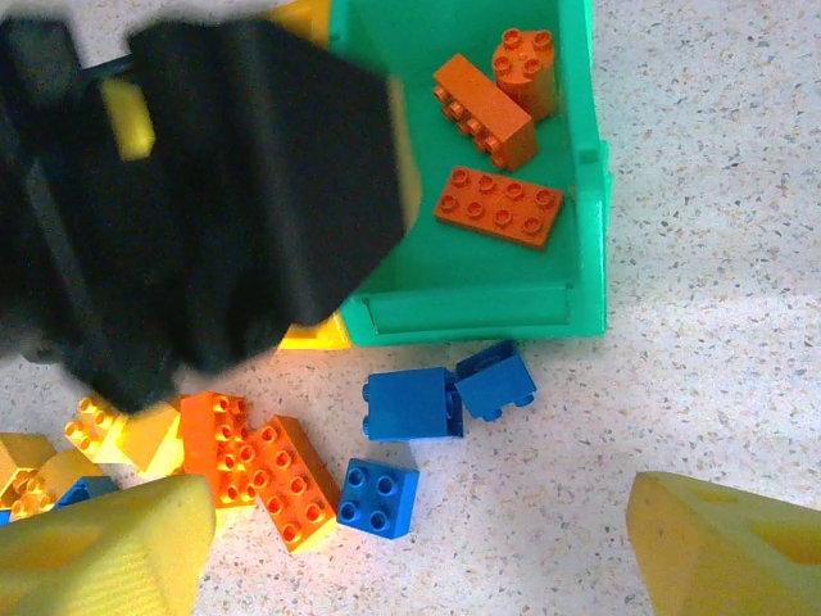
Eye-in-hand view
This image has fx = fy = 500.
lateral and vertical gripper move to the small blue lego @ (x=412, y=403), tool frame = left: 0.002 meters; down: 0.068 meters
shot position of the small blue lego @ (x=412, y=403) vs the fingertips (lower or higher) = higher
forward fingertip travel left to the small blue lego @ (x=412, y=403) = 0.122 meters
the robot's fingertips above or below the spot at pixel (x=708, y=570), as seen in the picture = above
